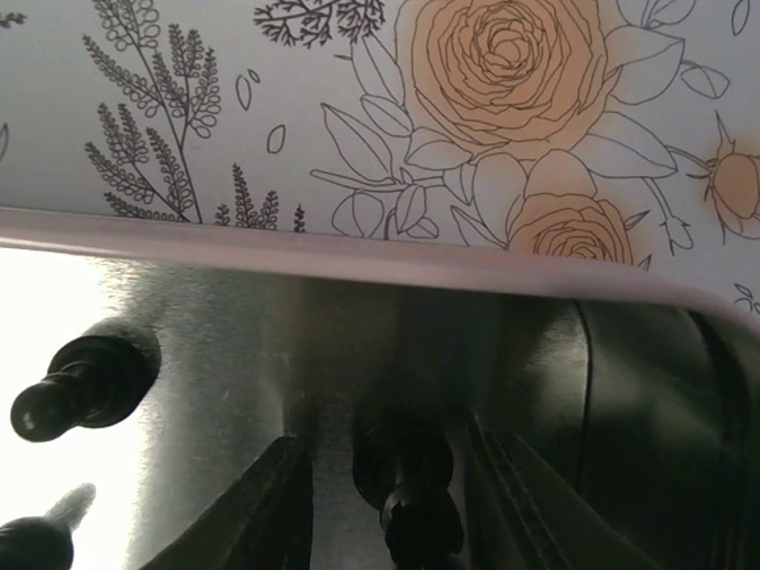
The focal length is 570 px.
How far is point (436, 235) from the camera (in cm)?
10.8
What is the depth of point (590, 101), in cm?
10.9
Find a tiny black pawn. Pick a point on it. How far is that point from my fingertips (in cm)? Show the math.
Where the fingertips would meet: pixel (401, 465), depth ≈ 9.5 cm
Tiny black pawn: pixel (87, 394), depth ≈ 8.6 cm
Ahead = object depth - fingertip depth = 8.6 - 9.5 = -0.9 cm
Right of the fingertips ≈ -4.8 cm
Down from the fingertips ≈ -1.4 cm
Distance = √(ahead² + right² + down²) = √((-0.9)² + (-4.8)² + (-1.4)²) = 5.1 cm
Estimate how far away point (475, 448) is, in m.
0.089
